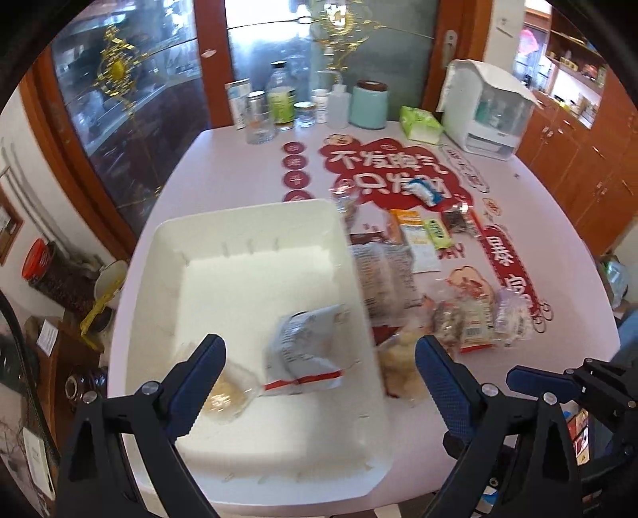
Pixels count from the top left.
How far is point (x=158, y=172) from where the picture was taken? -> 0.824 metres
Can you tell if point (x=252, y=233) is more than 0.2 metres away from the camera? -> yes
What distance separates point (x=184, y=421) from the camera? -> 0.064 metres
